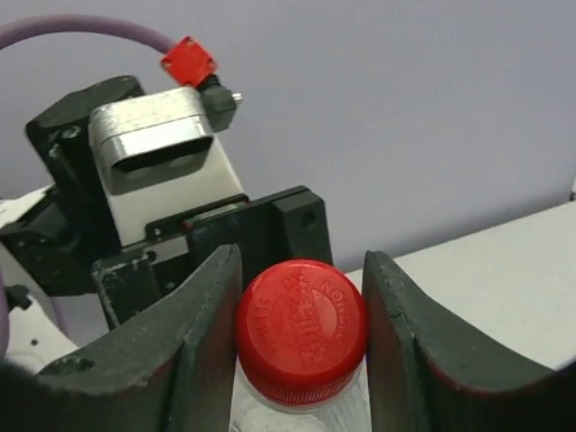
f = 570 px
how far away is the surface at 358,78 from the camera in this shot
approximately 74 centimeters
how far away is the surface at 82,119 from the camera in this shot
approximately 28 centimeters
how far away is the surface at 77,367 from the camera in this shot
approximately 8 centimeters
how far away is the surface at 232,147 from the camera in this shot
approximately 74 centimeters
